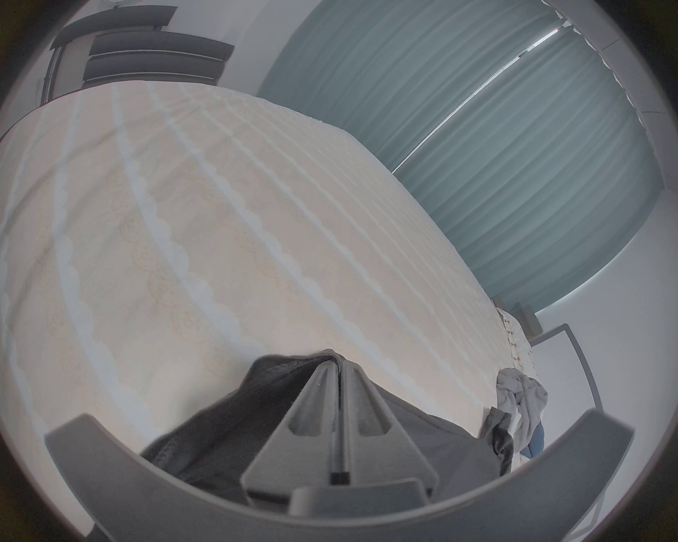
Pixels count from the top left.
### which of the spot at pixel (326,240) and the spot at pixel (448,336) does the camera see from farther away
the spot at pixel (448,336)

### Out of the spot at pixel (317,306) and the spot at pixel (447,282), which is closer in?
the spot at pixel (317,306)

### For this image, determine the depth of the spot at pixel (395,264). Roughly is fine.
0.30 metres

